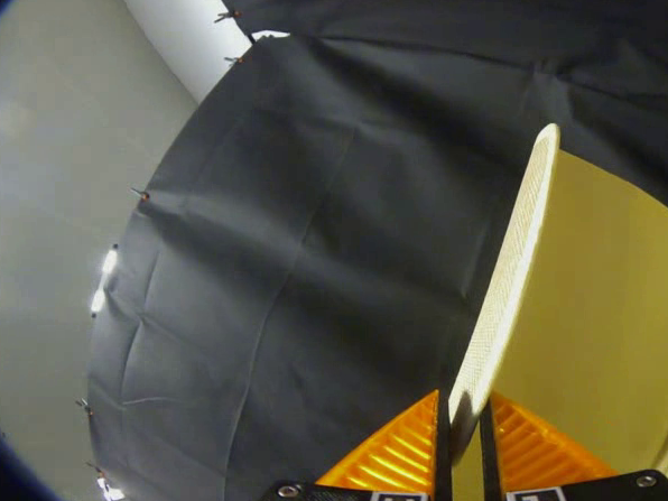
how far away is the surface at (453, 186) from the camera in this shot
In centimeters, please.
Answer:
73.0
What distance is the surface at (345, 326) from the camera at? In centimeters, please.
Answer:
71.7
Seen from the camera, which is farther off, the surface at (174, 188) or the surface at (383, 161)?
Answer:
surface at (174, 188)
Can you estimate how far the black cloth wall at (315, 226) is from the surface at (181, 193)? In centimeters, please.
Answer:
41.7
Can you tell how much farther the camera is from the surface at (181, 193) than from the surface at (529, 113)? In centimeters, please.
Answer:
22.2
